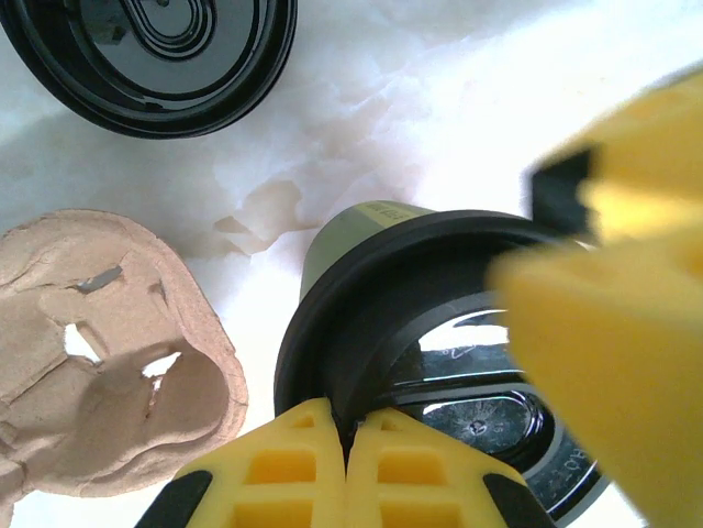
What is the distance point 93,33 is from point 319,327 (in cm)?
13.6

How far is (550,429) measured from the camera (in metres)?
0.100

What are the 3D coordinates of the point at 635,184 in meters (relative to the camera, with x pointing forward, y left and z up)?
(0.085, -0.058, 0.017)

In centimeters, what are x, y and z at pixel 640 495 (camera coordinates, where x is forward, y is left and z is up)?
(4.7, -3.3, -2.5)

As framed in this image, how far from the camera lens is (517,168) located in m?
0.201

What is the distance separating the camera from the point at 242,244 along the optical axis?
0.192m

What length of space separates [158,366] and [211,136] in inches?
4.17

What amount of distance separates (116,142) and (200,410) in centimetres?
11.2

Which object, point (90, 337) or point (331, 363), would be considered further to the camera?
point (90, 337)

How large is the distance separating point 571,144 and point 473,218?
0.032 metres

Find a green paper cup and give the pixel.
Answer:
(354, 235)

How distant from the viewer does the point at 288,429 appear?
7.8 cm

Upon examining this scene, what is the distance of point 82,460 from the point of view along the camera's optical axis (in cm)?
17.2

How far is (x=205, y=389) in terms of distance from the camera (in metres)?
0.179

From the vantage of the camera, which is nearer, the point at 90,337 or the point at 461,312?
the point at 461,312

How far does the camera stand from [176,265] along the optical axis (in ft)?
0.456

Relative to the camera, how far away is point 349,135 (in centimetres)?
18.5

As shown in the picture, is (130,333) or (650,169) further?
(130,333)
